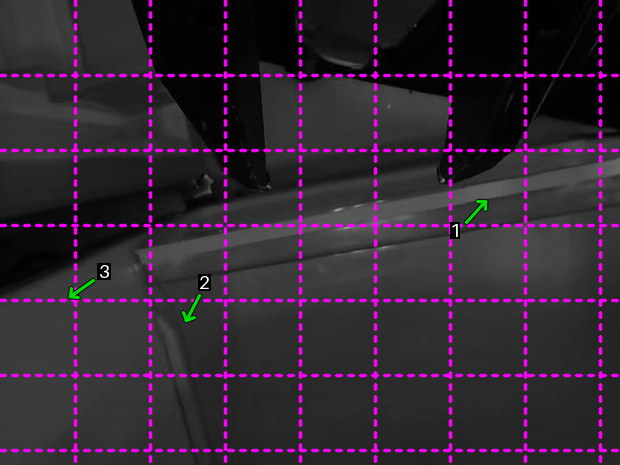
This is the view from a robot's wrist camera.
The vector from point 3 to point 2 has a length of 103 mm.
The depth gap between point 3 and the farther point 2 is 89 mm.
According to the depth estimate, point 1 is 334 mm from the camera.
